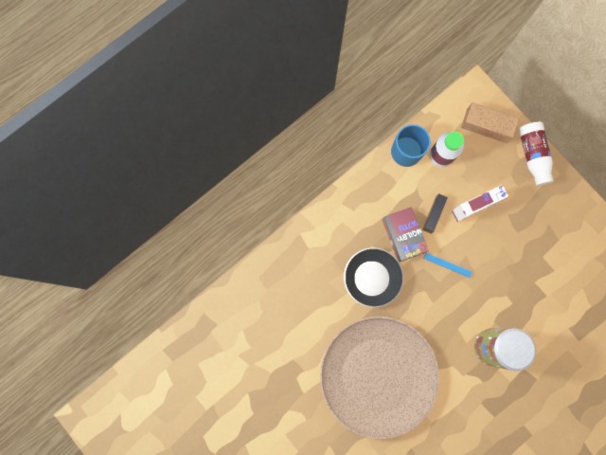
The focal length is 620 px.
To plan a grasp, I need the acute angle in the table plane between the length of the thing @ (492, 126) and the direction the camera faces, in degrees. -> 74
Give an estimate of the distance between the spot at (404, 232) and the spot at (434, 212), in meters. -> 0.066
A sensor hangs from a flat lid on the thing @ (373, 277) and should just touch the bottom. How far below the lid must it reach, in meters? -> 0.025
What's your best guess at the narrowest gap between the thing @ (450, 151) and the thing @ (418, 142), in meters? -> 0.012
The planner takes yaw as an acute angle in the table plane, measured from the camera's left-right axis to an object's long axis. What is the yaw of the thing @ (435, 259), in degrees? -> 23
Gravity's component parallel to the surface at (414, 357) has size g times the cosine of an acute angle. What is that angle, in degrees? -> 68
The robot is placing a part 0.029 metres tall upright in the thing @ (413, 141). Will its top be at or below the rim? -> Yep.
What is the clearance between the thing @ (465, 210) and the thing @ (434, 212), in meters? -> 0.019
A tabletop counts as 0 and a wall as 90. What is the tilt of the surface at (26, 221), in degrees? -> 90
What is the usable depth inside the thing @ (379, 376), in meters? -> 0.023
